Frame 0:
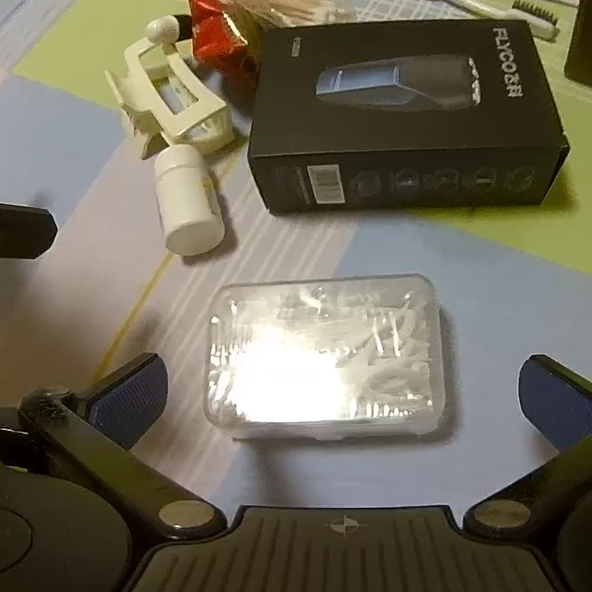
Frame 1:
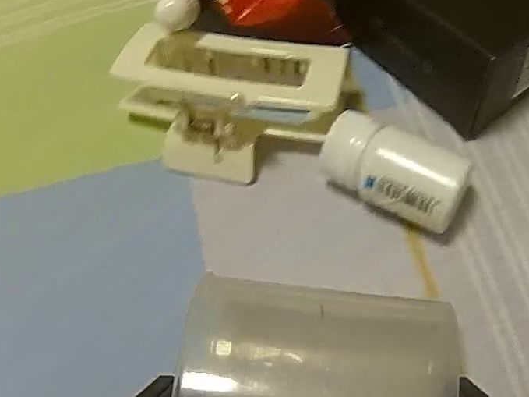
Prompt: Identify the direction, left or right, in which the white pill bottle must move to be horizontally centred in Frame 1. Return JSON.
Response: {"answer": "left"}

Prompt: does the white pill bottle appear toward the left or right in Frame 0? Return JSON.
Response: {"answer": "left"}

